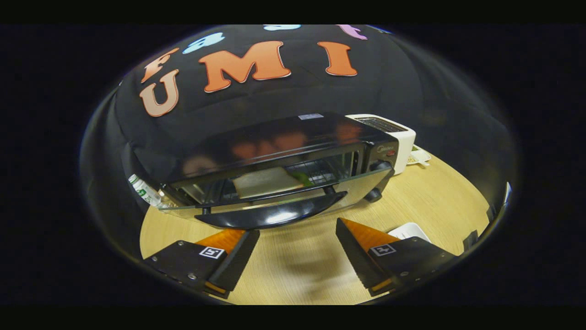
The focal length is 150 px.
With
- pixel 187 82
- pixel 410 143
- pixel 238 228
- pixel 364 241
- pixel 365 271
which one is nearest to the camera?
pixel 365 271

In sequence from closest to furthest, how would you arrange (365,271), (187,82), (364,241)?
1. (365,271)
2. (364,241)
3. (187,82)

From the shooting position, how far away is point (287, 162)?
0.188m

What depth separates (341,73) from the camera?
497 millimetres

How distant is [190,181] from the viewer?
183 millimetres

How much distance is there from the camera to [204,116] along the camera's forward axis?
0.533 metres

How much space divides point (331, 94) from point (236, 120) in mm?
433

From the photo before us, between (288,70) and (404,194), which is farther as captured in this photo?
(288,70)

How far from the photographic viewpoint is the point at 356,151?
194 mm

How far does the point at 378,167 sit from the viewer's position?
0.650 feet

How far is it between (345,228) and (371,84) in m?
0.749

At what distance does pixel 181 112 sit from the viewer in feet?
1.589

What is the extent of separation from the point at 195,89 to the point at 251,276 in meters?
0.754

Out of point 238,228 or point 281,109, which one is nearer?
point 238,228

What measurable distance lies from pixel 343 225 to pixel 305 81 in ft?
2.015

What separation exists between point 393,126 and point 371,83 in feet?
1.378

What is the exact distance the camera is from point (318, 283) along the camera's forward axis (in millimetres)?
182

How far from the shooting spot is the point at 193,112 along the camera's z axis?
50.5 cm

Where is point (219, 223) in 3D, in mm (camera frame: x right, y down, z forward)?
(-71, 55, 116)

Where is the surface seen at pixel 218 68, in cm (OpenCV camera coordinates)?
(-31.4, -47.3, 40.1)

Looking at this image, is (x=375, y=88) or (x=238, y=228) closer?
(x=238, y=228)

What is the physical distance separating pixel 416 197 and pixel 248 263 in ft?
1.357

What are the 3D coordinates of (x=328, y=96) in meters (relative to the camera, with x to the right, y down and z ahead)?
(0.140, -0.374, 0.570)
